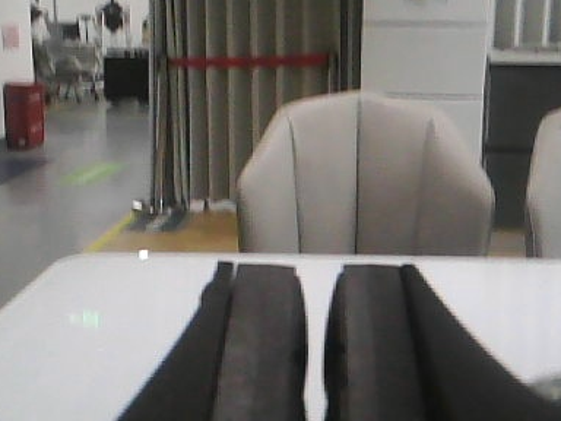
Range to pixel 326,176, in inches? 53 inches
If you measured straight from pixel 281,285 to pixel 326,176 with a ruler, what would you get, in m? 1.24 meters
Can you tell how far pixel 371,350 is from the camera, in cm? 10 centimeters
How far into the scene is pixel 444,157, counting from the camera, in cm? 130 centimeters
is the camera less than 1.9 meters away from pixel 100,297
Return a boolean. true
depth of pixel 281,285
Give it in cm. 11 centimeters
